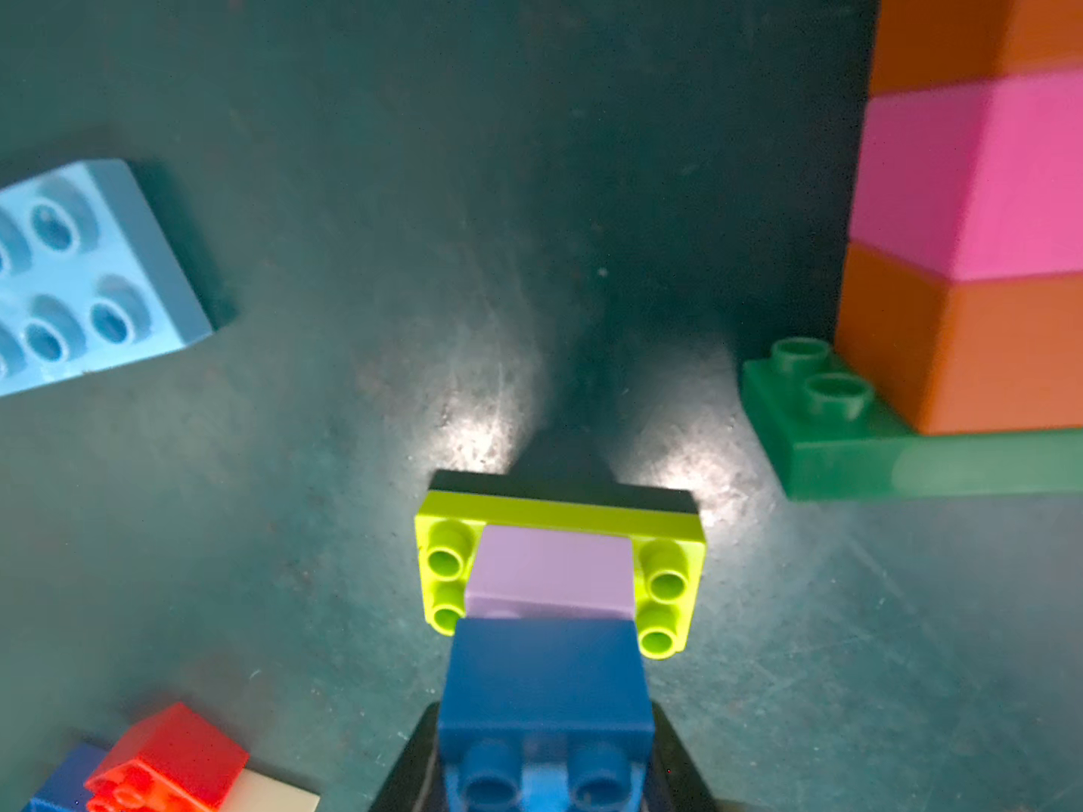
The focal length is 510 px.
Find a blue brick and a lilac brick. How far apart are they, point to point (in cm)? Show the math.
Blue brick: at (32, 288), depth ≈ 9.9 cm
Lilac brick: at (541, 571), depth ≈ 9.3 cm
Gap in the image plane ≈ 11.1 cm
Depth gap = 9.9 − 9.3 = 0.6 cm
Distance = √(gap in the image plane² + depth gap²) = √(11.1² + 0.6²) = 11.1 cm
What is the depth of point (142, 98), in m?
0.09
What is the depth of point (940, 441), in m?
0.07
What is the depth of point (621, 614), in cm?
8.6
